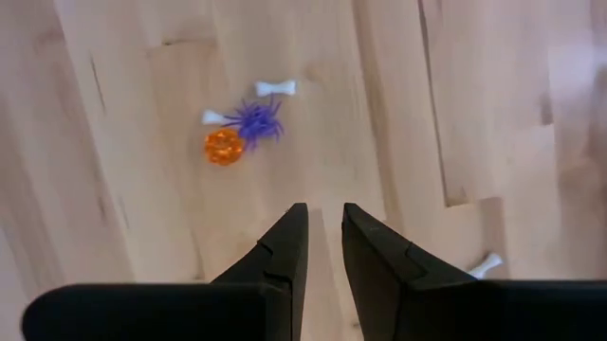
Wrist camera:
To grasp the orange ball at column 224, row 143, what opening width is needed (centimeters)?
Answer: My estimate is 2.3 centimeters.
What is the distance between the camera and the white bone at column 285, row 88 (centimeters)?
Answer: Roughly 19.6 centimeters from the viewpoint.
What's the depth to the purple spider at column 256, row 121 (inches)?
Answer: 7.7 inches or so.
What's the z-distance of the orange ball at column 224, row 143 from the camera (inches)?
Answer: That's 7.5 inches.
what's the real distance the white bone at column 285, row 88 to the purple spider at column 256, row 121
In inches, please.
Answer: roughly 1.1 inches
